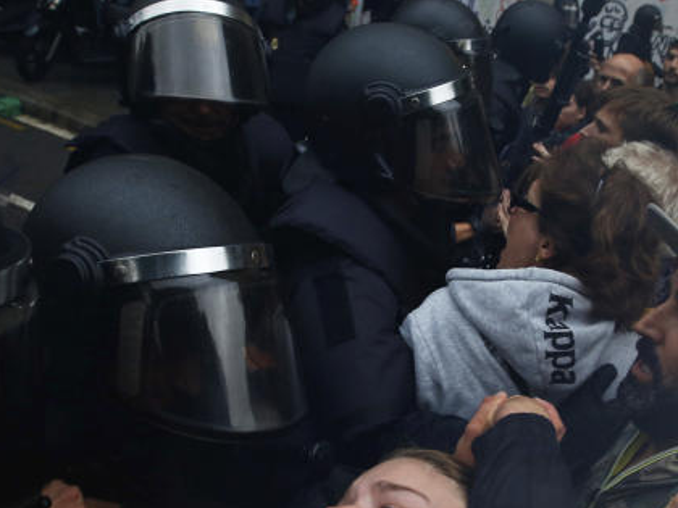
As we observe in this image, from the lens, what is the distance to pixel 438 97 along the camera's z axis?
224 cm

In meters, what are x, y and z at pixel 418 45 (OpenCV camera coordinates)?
(0.29, -0.70, 2.37)

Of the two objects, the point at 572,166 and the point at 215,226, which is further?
the point at 572,166

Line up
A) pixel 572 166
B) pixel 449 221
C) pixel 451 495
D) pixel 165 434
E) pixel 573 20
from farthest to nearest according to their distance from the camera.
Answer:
1. pixel 573 20
2. pixel 449 221
3. pixel 572 166
4. pixel 165 434
5. pixel 451 495

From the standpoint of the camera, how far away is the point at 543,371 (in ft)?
5.43

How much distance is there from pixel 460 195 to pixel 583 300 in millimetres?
664

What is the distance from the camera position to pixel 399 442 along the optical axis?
1695 millimetres

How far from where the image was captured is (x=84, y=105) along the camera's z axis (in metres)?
7.77

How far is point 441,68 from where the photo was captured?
2.32 meters

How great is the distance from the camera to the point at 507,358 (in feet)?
5.59

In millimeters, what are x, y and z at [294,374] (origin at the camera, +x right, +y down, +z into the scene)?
(-104, 316, 1745)

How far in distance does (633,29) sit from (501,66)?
1760mm

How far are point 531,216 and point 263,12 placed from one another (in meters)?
5.67

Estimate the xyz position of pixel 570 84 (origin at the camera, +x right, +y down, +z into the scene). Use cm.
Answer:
(178, -128, 504)

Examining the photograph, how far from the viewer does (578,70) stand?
203 inches

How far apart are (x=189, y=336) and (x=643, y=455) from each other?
1106mm

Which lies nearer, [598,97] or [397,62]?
[397,62]

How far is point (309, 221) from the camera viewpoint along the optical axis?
195 cm

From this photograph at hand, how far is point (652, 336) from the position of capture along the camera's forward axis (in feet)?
5.44

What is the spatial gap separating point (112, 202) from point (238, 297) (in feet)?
1.20

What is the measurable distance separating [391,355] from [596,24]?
35.2 ft

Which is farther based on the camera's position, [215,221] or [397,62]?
[397,62]

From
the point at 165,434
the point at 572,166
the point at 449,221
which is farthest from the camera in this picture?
the point at 449,221
